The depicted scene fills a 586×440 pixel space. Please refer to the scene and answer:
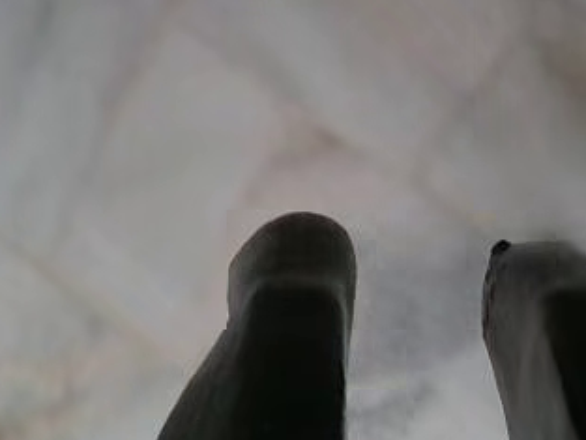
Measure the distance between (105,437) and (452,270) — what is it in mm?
361

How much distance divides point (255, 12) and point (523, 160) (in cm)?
27.3

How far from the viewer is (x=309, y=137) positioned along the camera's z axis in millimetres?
680

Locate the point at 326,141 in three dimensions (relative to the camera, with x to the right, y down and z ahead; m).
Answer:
(0.031, -0.070, 0.677)

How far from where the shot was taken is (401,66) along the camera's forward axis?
65.7cm

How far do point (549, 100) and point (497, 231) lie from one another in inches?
4.74

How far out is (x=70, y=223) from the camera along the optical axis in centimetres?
75.1

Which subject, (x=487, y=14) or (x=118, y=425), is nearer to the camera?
(x=487, y=14)

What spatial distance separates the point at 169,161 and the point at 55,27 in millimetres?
198

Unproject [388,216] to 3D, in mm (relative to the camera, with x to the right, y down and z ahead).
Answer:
(85, -4, 669)

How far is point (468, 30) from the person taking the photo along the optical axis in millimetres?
642

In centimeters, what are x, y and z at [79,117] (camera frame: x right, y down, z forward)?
(-20.7, -10.1, 75.7)

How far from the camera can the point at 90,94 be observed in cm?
75.4

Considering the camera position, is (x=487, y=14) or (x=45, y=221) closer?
(x=487, y=14)

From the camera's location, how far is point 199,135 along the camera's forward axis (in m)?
0.709

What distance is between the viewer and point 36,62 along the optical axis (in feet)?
2.578

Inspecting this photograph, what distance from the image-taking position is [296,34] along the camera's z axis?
677mm

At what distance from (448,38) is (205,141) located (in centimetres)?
23.9

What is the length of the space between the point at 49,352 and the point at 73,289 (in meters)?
0.066

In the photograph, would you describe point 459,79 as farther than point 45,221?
No

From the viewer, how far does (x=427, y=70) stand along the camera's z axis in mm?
652
